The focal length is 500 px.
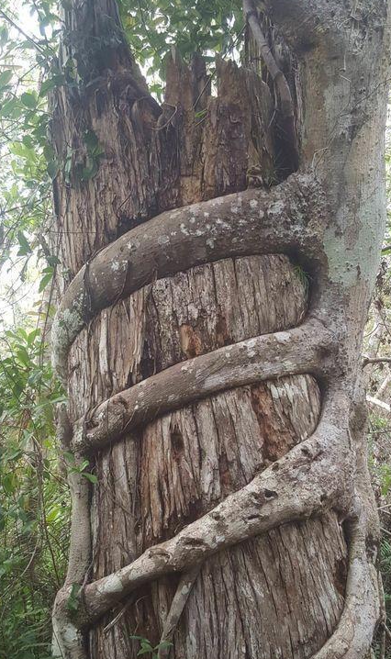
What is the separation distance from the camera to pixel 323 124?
1.71m

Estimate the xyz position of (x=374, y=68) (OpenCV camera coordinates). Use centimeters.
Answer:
(60, -87, 172)

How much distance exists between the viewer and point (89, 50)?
1.81 meters

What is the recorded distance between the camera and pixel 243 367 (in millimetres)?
1473

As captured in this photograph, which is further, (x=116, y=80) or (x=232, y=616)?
(x=116, y=80)

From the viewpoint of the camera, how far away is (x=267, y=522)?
4.25 ft

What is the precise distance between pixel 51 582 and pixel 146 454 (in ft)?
3.22

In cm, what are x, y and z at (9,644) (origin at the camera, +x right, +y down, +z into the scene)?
(-63, 107, 162)

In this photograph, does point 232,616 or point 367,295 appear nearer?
point 232,616

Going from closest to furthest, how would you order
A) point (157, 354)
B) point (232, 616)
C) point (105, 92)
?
point (232, 616) → point (157, 354) → point (105, 92)

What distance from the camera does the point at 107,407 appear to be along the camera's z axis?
1503 mm

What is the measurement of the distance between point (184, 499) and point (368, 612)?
1.98ft

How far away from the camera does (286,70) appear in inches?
75.3

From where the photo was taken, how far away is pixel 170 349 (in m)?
1.54

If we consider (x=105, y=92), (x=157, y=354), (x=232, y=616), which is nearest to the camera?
(x=232, y=616)

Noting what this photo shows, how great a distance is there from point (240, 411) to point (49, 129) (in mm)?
1328

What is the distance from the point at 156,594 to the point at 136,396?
548 mm

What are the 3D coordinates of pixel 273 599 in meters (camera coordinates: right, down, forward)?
(0.21, 0.71, 1.27)

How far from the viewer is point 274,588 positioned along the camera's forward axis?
129 cm

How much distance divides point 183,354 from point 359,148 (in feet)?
3.07

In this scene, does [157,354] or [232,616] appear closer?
[232,616]

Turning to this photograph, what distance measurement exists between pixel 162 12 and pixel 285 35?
39.9 inches

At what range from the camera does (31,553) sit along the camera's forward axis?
1.97 meters
